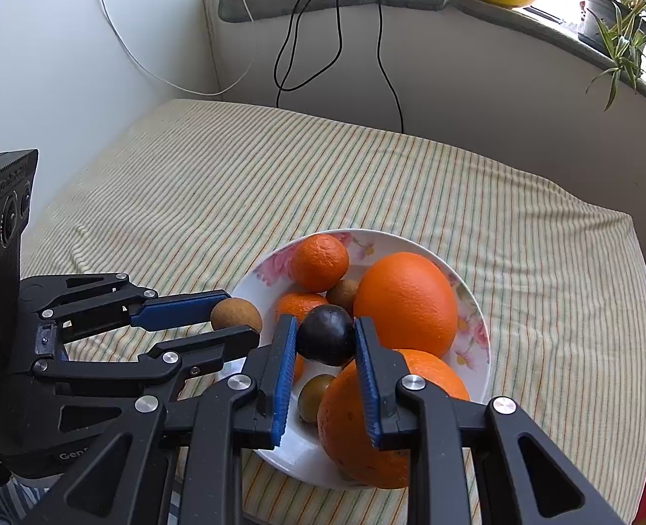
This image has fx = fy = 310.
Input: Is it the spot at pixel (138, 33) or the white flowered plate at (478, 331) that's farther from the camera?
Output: spot at pixel (138, 33)
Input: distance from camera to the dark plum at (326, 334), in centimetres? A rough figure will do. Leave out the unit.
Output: 11
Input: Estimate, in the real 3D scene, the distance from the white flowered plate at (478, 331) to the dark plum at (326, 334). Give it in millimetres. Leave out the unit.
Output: 127
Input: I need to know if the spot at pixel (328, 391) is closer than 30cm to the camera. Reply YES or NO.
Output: YES
